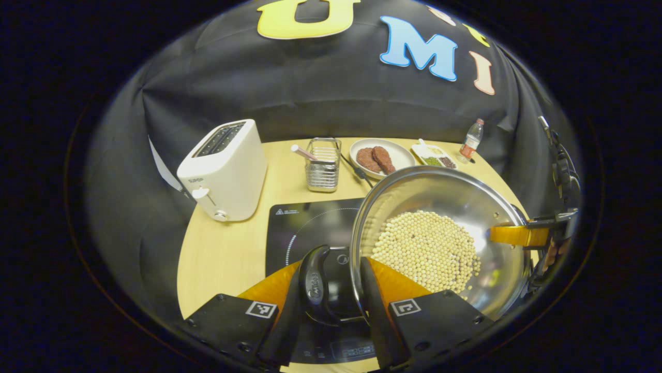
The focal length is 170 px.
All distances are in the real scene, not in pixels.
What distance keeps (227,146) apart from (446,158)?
0.685 m

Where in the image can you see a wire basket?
[321, 166]

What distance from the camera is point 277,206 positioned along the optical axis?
315 mm

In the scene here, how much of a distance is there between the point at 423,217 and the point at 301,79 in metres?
0.518

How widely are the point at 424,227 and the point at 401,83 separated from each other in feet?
1.756

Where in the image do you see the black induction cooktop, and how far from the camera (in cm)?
(310, 227), 28.2 cm

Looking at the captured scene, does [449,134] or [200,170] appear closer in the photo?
[200,170]

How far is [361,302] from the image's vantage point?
85mm

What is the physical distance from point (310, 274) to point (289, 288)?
0.021 meters

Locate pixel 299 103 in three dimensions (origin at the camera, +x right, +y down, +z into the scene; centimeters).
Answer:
(-10.3, -31.3, 46.6)

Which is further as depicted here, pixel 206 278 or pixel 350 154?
pixel 350 154

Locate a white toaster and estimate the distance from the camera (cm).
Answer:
(225, 169), 24.3 cm

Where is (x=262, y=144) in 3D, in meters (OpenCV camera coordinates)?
(-0.256, -0.187, 0.566)

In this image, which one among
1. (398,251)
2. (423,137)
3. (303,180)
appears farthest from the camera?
(423,137)

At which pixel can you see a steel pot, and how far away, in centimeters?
[440,199], 21.8 centimeters

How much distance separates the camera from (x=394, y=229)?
0.200m

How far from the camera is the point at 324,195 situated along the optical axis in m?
0.404

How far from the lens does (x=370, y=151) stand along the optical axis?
1.685 feet

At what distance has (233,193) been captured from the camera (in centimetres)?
27.8

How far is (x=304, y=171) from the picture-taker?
1.527 ft

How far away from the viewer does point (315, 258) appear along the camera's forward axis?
12.4cm
